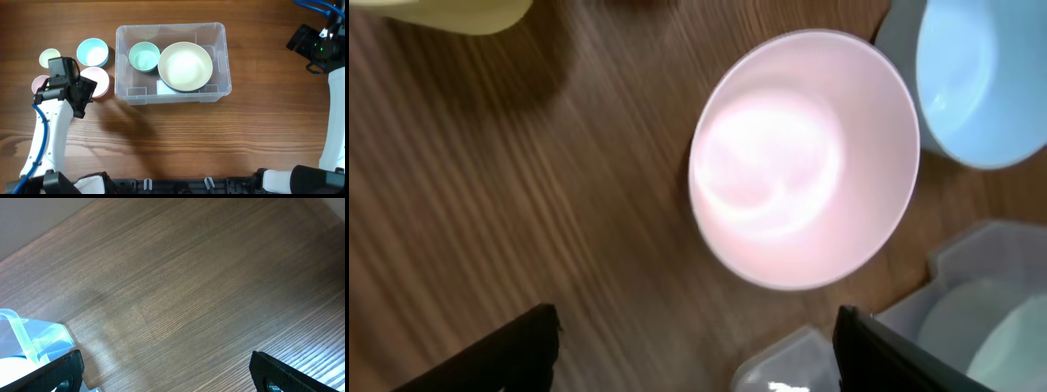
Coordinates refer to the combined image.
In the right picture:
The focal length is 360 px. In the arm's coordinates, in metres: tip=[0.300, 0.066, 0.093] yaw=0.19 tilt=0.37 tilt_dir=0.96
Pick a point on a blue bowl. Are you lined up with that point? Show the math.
Blue bowl: at (981, 75)
Going straight down, the gripper lands at: (646, 220)
Error right in the picture ~ 0.223 m
Error up in the picture ~ 0.088 m
Picture right, in the arm's axes = (cos(yaw), sin(yaw)) = (cos(0.19), sin(0.19)) = (0.982, 0.189)
Picture up, in the arm's axes = (-sin(yaw), cos(yaw)) = (-0.189, 0.982)
Move = error right * picture right + error up * picture up = 0.223 * (0.982, 0.189) + 0.088 * (-0.189, 0.982) = (0.202, 0.129) m
Goal = tip + move = (0.300, 0.066) + (0.202, 0.129) = (0.502, 0.195) m
Length of the move = sqrt(0.202**2 + 0.129**2) = 0.240 m
Lined up (within 0.02 m)? 0.240 >= 0.02, so no
